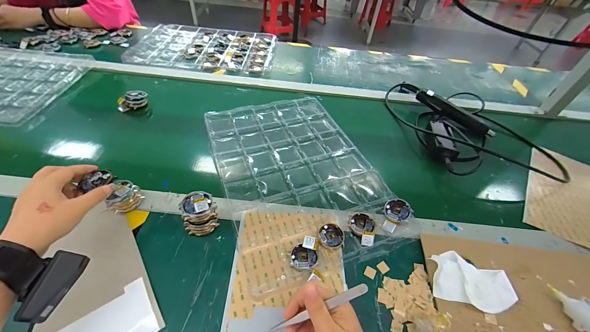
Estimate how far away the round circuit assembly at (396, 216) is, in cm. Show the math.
Edge pixels: (393, 199), (393, 233)
Actual span ≈ 6.1 cm
Span in pixels = 233 - 199 = 34 px
Focal length ≈ 250 px
Distance = focal length * actual span / span in pixels = 250 * 6.1 / 34 = 44.9 cm
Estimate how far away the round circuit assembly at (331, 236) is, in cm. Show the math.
Edge pixels: (333, 223), (333, 249)
Actual span ≈ 4.4 cm
Span in pixels = 249 - 223 = 26 px
Distance = focal length * actual span / span in pixels = 250 * 4.4 / 26 = 42.3 cm
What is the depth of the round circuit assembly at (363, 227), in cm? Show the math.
Edge pixels: (362, 213), (362, 246)
Actual span ≈ 5.6 cm
Span in pixels = 246 - 213 = 33 px
Distance = focal length * actual span / span in pixels = 250 * 5.6 / 33 = 42.4 cm
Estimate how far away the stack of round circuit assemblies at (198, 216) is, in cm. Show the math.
Edge pixels: (198, 190), (199, 236)
Actual span ≈ 7.2 cm
Span in pixels = sqrt((199 - 198)^2 + (236 - 190)^2) = 46 px
Distance = focal length * actual span / span in pixels = 250 * 7.2 / 46 = 39.1 cm
